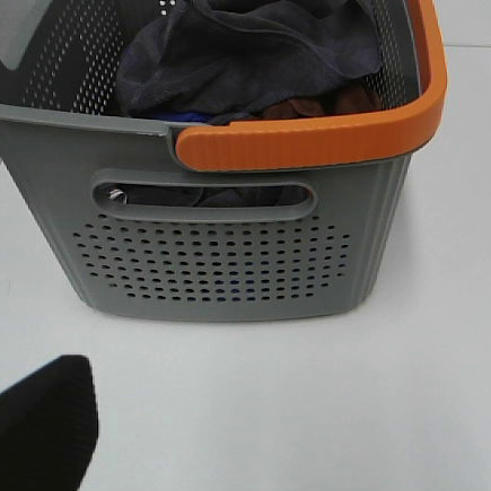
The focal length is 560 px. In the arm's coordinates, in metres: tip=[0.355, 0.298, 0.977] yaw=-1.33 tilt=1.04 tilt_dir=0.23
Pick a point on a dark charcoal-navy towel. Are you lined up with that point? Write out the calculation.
Dark charcoal-navy towel: at (242, 50)
Spot straight below the gripper: below the picture
Error right in the picture ≈ -0.049 m
Error up in the picture ≈ 0.328 m
Picture right, in the arm's axes = (cos(yaw), sin(yaw)) = (cos(-1.33), sin(-1.33)) = (0.238, -0.971)
Picture up, in the arm's axes = (-sin(yaw), cos(yaw)) = (0.971, 0.238)
Move = error right * picture right + error up * picture up = -0.049 * (0.238, -0.971) + 0.328 * (0.971, 0.238) = (0.307, 0.126) m
Target = tip + move = (0.355, 0.298) + (0.307, 0.126) = (0.662, 0.424) m
Distance to move = sqrt(0.307^2 + 0.126^2) = 0.332 m
Lined up (within 0.02 m)? 0.332 >= 0.02, so no
